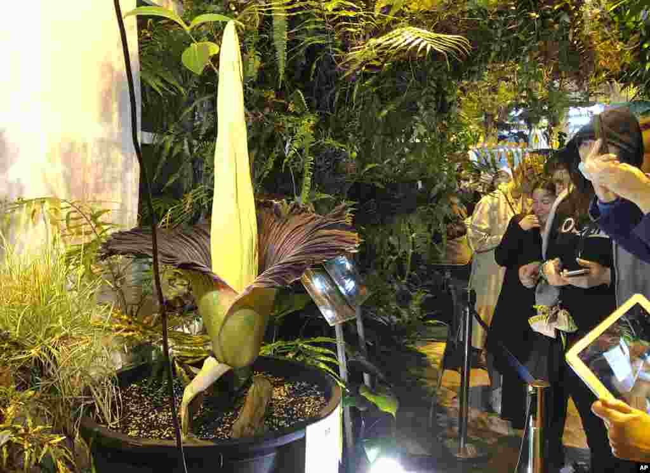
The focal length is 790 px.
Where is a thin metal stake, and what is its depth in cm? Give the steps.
Position in the image: (344, 378)
Edges: (338, 323), (351, 457)
Size in pixels = √((351 - 338)² + (457 - 323)²) = 135 px
Actual size ≈ 80.5 cm
Distance = focal length × actual size / size in pixels = 790 × 80.5 / 135 = 471.1 cm
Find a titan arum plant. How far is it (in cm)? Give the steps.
Position in the image: (238, 243)
Edges: (186, 435), (232, 21)
Size in pixels = √((232 - 186)² + (435 - 21)²) = 417 px
Actual size ≈ 158.4 cm
Distance = focal length × actual size / size in pixels = 790 × 158.4 / 417 = 300.1 cm
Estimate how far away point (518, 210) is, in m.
5.033
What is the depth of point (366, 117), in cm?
500.7
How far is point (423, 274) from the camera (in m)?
5.971
